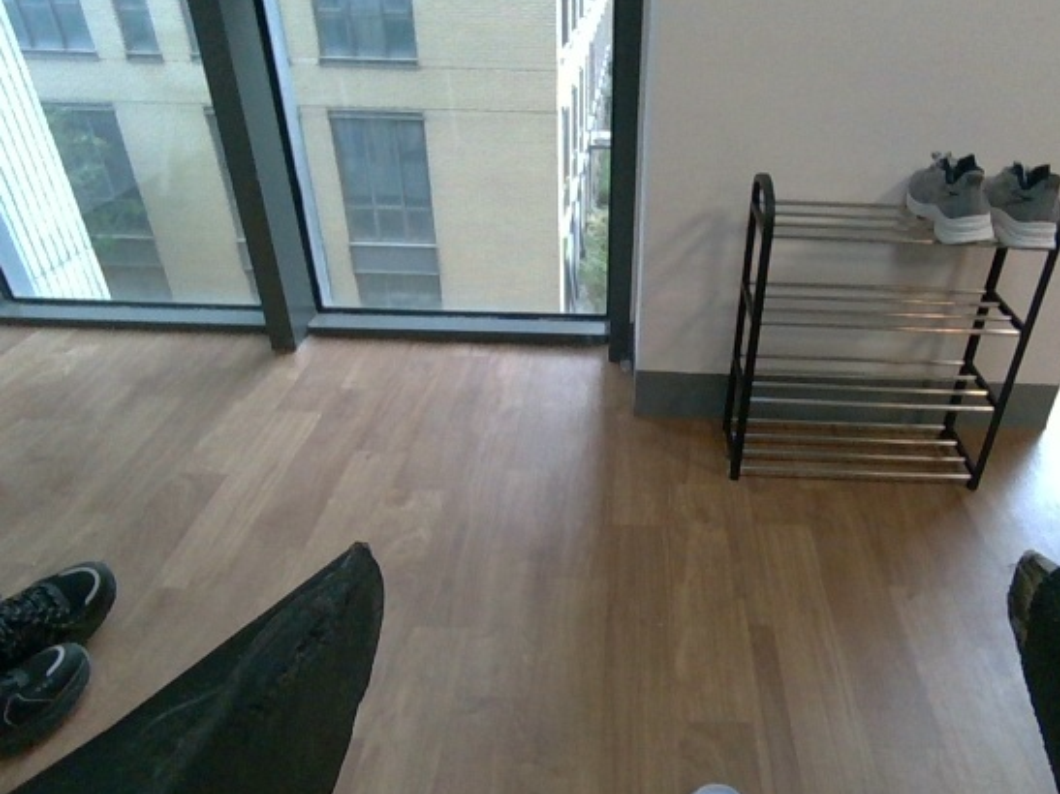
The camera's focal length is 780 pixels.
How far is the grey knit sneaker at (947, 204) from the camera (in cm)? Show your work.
Actual span ≈ 13.3 cm
Endpoints: (942, 155), (952, 243)
Apparent span = sqrt((952 - 942)^2 + (243 - 155)^2) = 89 px
Depth = focal length * actual span / apparent span = 780 * 13.3 / 89 = 116.6 cm
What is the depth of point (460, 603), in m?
1.05
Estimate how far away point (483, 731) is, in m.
0.89
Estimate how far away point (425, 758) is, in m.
0.86
